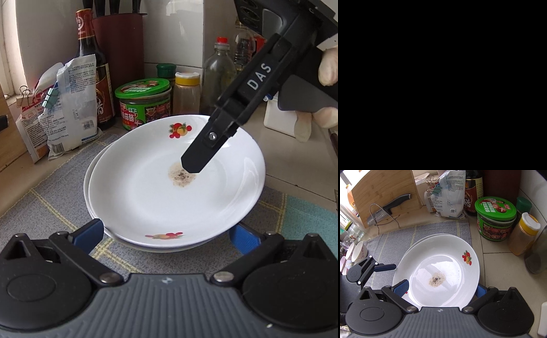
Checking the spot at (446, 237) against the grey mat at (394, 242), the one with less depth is the spot at (446, 237).
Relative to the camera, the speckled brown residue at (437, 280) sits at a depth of 17.2 cm.
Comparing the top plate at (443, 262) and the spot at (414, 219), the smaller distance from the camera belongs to the top plate at (443, 262).
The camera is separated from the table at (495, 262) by 19.5 cm.
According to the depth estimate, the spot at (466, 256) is 15.3 cm from the camera.
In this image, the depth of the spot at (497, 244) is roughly 21.1 cm.
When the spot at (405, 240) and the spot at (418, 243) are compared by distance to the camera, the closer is the spot at (418, 243).
